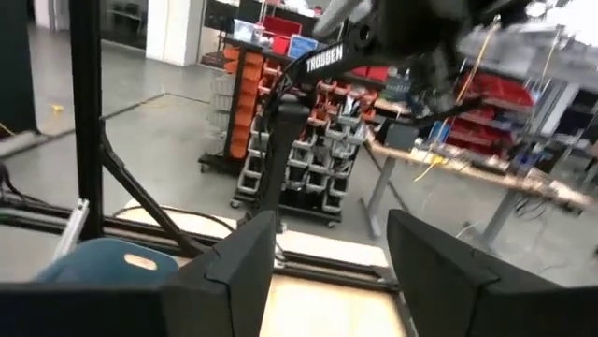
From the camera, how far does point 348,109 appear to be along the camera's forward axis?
223.6cm

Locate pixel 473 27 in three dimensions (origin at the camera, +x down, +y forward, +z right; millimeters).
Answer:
(-124, 260, 150)

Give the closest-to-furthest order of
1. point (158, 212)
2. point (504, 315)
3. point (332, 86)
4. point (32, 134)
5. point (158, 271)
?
point (504, 315) < point (158, 271) < point (158, 212) < point (332, 86) < point (32, 134)

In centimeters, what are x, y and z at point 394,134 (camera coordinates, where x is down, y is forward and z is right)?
(-27.8, 232.3, 72.9)

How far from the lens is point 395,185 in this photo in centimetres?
375.1

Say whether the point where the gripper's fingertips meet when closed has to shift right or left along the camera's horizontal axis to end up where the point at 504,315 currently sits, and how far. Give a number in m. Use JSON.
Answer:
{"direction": "right", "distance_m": 0.025}

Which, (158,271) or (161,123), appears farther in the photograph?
(161,123)

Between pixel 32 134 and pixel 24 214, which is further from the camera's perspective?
pixel 32 134

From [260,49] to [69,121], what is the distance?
2167mm

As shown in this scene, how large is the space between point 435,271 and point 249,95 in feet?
8.61

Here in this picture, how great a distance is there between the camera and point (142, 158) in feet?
9.20

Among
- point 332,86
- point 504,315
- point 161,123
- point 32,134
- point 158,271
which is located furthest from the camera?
point 161,123

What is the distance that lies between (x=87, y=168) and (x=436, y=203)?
3606 mm

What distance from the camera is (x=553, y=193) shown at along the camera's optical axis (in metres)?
2.42

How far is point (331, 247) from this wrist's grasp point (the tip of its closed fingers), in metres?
0.79

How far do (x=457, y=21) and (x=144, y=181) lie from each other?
264.4 cm

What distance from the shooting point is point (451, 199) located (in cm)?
375.9

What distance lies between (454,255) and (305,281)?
0.71 m

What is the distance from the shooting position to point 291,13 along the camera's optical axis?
13.093ft

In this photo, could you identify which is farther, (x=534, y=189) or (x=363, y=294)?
(x=534, y=189)

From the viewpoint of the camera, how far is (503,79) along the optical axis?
4.90 meters

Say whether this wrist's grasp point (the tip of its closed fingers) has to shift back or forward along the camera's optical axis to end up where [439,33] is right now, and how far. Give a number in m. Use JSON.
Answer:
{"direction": "forward", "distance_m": 0.128}

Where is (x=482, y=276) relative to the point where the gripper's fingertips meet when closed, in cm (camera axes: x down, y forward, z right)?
(0.3, -4.9, 2.6)

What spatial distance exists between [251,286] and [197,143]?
3.53 m

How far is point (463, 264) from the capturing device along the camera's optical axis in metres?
0.07

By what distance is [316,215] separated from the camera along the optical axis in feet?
8.12

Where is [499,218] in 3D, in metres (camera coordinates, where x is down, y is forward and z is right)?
(0.446, 2.782, 1.852)
